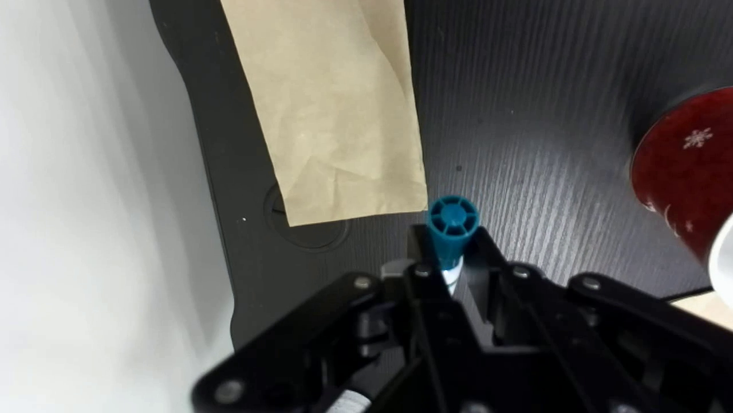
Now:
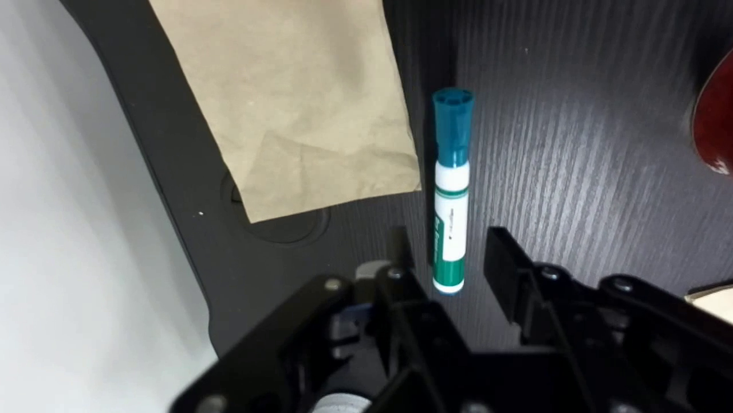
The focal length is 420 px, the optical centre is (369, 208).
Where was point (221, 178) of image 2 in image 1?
[266, 192]
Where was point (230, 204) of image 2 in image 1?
[270, 213]
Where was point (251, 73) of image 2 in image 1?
[306, 112]
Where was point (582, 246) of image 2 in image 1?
[550, 264]
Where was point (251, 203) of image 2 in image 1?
[291, 211]
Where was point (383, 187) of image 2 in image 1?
[397, 206]
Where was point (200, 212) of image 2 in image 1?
[244, 218]
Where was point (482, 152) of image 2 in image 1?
[476, 184]
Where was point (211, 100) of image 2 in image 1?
[271, 130]
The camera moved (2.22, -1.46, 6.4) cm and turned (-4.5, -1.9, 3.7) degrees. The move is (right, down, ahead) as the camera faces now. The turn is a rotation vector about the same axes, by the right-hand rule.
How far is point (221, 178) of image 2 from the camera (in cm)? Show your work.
Same point in image 1: (266, 192)
Lens distortion: small
With the camera's turn undone = (266, 192) rotated by (4.5, 1.9, -3.7) degrees = (278, 165)
Disparity in x = 278 − 221 = 57 px
Pixels from centre = 278 − 369 = -91 px
Depth = (focal length × move right − pixels from centre × move ahead) ÷ disparity = (420 × 2.22 − (-91) × 6.4) ÷ 57 = (932.4 − (-582.4)) ÷ 57 = 1514.8 ÷ 57 = 26.6 cm
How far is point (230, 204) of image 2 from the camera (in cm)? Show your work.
Same point in image 1: (270, 213)
Lens distortion: small
With the camera's turn undone = (270, 213) rotated by (4.5, 1.9, -3.7) degrees = (284, 186)
Disparity in x = 284 − 230 = 54 px
Pixels from centre = 284 − 369 = -85 px
Depth = (focal length × move right − pixels from centre × move ahead) ÷ disparity = (420 × 2.22 − (-85) × 6.4) ÷ 54 = (932.4 − (-544)) ÷ 54 = 1476.4 ÷ 54 = 27.3 cm
